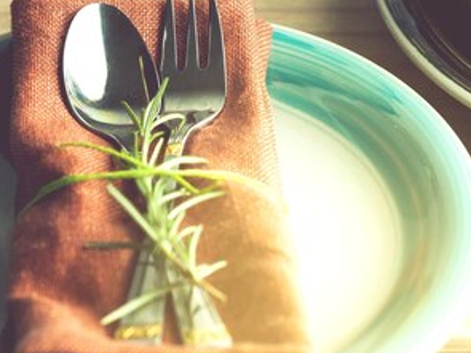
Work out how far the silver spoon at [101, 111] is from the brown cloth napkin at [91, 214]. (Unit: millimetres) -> Estimated: 64 mm.
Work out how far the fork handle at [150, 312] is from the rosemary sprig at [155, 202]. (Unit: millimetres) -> Estimated: 48 mm.
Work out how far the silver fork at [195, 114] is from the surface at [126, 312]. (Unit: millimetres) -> Estimated: 121 mm.
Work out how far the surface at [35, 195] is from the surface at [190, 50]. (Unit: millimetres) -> Estimated: 100 mm.
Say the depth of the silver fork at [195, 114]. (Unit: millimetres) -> Close to 718 mm.
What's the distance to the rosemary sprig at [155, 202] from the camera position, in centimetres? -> Roughly 65.5 cm from the viewpoint.
